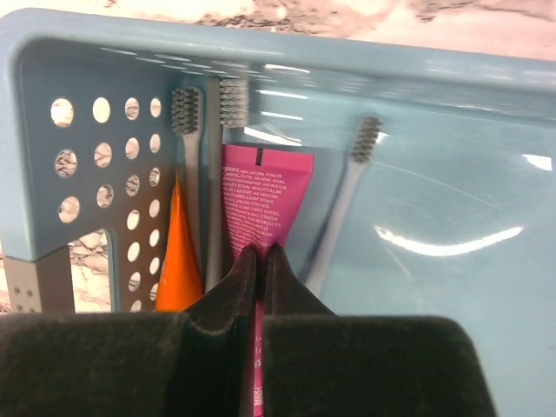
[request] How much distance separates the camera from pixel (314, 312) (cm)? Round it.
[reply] It's 8 cm away.
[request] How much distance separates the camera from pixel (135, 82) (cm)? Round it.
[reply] It's 12 cm away.
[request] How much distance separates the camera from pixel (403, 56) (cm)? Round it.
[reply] It's 7 cm away.
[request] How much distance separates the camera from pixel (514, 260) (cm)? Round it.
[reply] It's 15 cm away.
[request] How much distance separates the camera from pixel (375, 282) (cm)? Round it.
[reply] It's 17 cm away.
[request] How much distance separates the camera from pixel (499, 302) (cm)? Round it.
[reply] It's 16 cm away.
